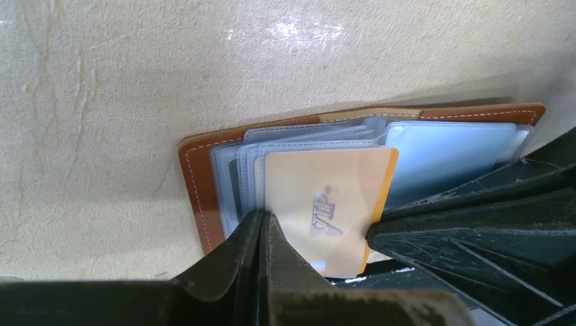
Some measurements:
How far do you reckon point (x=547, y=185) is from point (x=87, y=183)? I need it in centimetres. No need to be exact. 18 centimetres
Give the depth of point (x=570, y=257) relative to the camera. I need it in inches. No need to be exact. 5 inches
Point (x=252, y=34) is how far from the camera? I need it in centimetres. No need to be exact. 11 centimetres
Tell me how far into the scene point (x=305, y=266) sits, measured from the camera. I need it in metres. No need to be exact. 0.08 metres
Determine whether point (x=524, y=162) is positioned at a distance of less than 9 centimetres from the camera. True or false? false
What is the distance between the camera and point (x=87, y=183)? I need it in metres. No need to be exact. 0.12 metres
